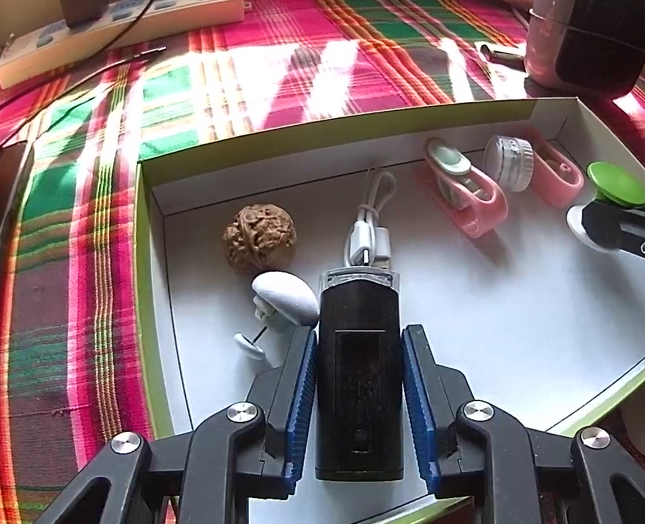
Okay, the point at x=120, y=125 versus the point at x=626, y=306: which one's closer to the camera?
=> point at x=626, y=306
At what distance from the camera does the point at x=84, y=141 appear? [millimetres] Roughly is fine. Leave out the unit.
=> 201
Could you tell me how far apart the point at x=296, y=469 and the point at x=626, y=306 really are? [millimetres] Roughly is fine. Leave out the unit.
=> 171
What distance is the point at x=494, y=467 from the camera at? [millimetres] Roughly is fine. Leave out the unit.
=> 61
